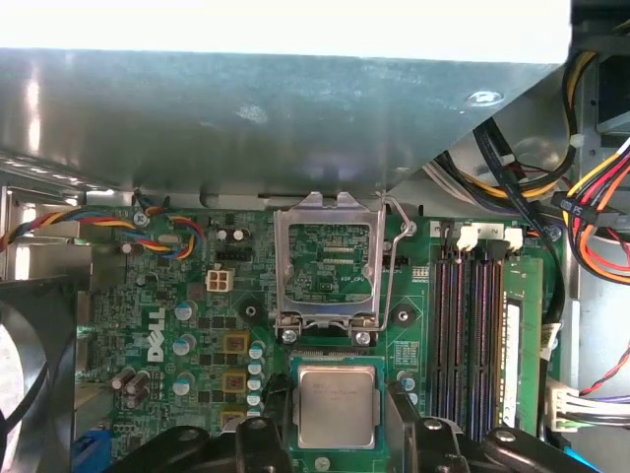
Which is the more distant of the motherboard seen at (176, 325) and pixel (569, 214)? motherboard seen at (176, 325)
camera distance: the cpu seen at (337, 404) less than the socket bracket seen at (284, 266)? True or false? true
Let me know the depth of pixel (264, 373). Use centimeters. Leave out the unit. 19.1
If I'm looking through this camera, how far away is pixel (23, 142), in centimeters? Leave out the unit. 10.8
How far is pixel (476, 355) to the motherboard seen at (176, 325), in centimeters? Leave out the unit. 14.9
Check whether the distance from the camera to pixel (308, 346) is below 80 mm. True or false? false
